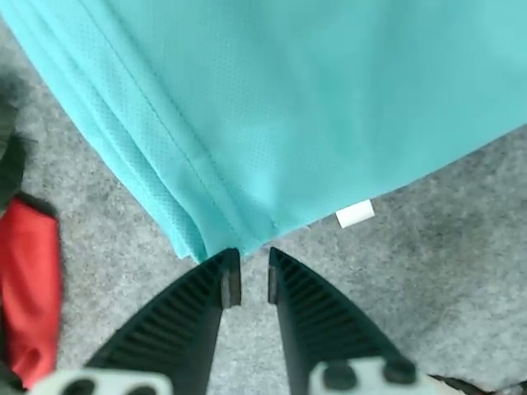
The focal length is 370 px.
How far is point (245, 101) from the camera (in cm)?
12.6
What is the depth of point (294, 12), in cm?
11.6
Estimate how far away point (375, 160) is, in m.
0.14
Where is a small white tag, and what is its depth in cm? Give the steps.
Position in the image: (356, 214)
Edges: (337, 220), (372, 207)
Size in pixels = sqrt((372 - 337)^2 + (220 - 207)^2) = 37 px
Physical size: about 1.4 cm
Depth = focal length * physical size / size in pixels = 370 * 1.4 / 37 = 14.0 cm
